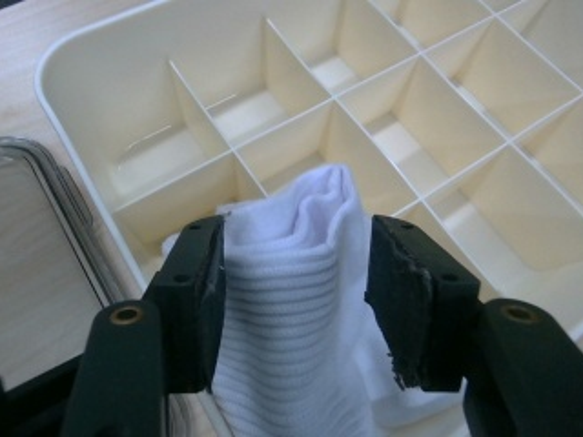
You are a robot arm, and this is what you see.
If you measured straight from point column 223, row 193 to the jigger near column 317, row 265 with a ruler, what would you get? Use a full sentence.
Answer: The camera can't see the jigger from here.
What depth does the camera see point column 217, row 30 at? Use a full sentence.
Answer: In this image, the depth of point column 217, row 30 is roughly 0.195m.
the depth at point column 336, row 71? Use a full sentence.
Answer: The camera depth at point column 336, row 71 is 0.256m.
